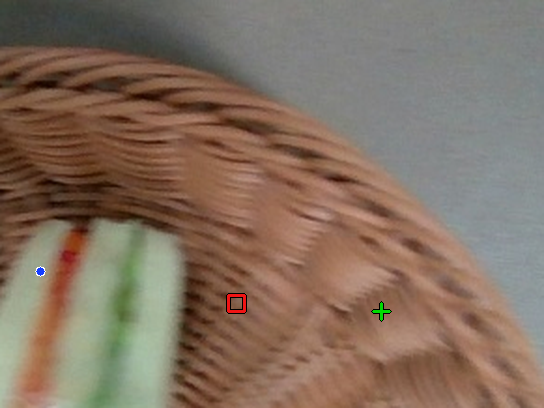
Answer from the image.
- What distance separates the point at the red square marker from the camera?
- Roughly 22.8 cm from the viewpoint.
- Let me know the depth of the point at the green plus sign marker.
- Around 21.1 cm.
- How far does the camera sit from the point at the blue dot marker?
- I'd say 19.6 cm.
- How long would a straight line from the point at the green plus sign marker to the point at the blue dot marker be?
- Somewhere around 9.7 cm.
